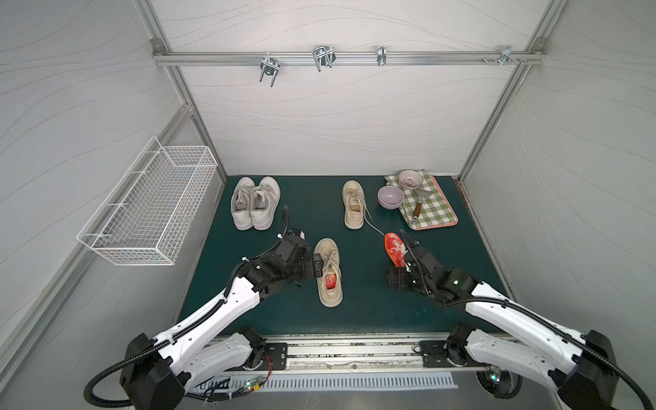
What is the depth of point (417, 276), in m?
0.620
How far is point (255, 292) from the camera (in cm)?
51.1
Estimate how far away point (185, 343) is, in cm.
42.4
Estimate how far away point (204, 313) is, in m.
0.464
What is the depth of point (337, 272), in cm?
84.7
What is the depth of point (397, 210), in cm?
109.7
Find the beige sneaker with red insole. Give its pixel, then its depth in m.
(353, 191), 1.079 m
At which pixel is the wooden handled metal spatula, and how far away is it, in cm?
(422, 194), 113.6 cm
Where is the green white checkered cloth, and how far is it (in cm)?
(429, 212), 109.9 cm
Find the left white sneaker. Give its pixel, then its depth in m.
(240, 204), 1.040 m
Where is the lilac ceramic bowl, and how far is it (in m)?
(390, 197), 1.125 m
